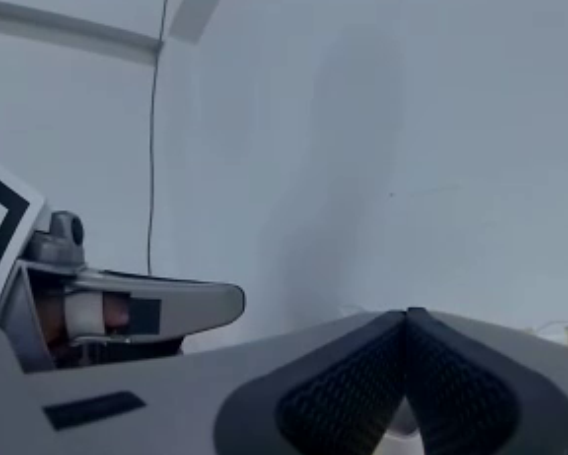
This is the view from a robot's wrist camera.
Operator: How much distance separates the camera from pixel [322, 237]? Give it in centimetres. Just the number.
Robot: 61.1
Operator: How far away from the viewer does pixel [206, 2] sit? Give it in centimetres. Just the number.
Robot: 75.6
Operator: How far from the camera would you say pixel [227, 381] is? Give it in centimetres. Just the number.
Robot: 7.7
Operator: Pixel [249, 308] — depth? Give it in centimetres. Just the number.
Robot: 82.1
